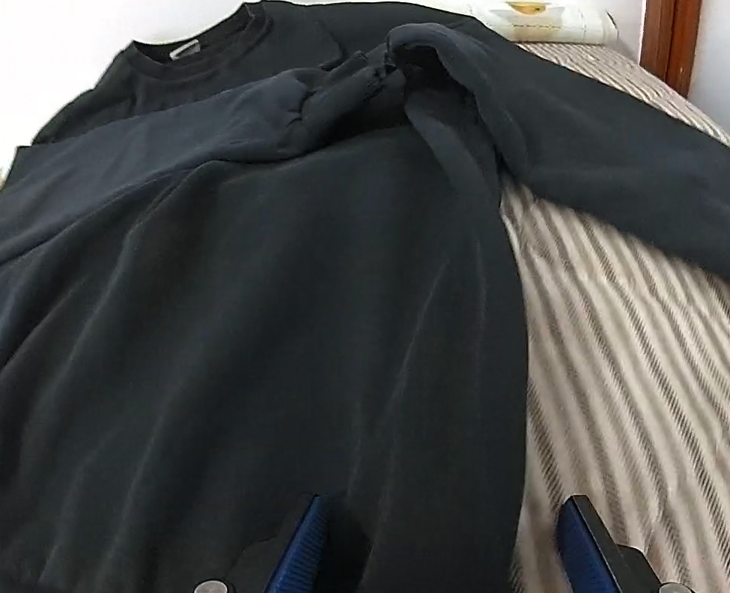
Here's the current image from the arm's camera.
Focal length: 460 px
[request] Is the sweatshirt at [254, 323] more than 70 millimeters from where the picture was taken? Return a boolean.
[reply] true
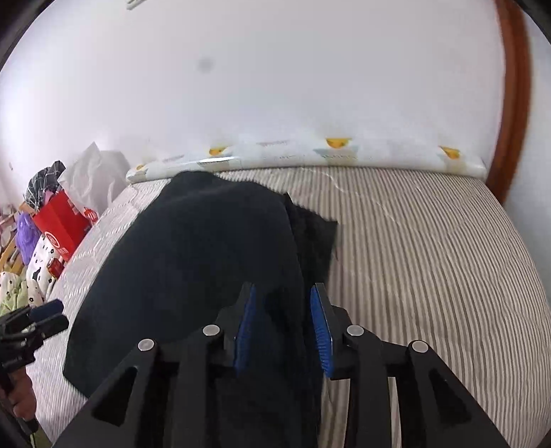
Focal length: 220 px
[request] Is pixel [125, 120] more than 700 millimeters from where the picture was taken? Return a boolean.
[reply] false
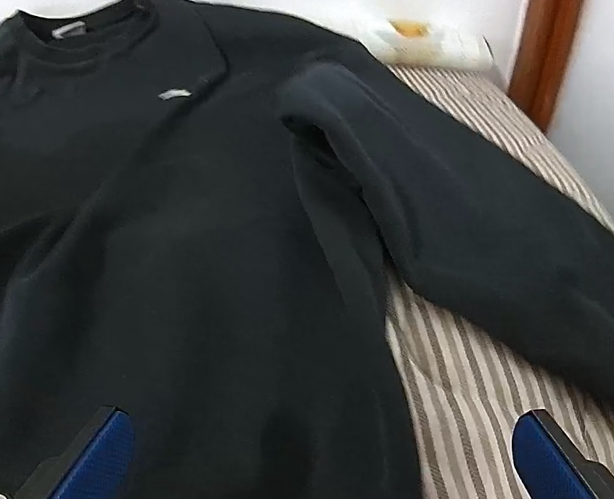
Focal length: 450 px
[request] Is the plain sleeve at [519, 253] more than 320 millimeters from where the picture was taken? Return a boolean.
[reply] false
